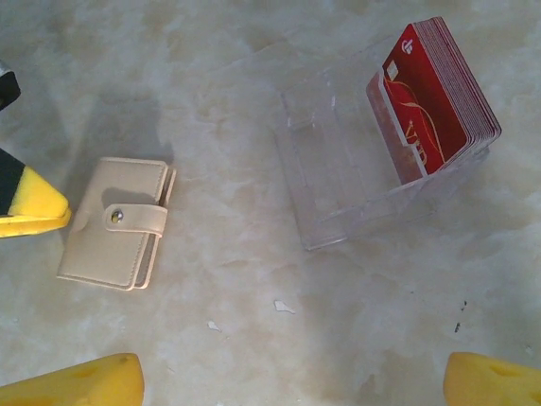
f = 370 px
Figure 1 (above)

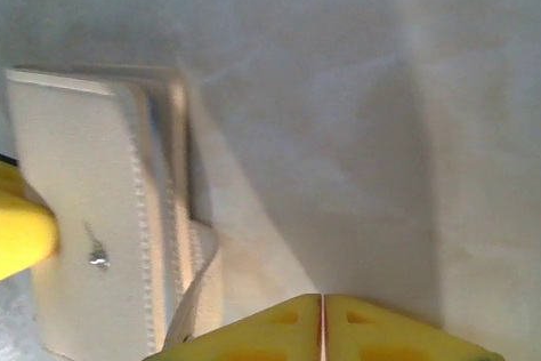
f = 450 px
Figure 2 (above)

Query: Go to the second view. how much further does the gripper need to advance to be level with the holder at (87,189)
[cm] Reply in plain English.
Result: The forward offset of the holder at (87,189) from the gripper's fingertips along the approach axis is 3.8 cm.
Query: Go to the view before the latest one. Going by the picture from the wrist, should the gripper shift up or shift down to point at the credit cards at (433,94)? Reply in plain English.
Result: For the jaws to point directly at the credit cards at (433,94), the camera frame direction is up.
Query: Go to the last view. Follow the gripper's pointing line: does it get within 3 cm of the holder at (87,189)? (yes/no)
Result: no
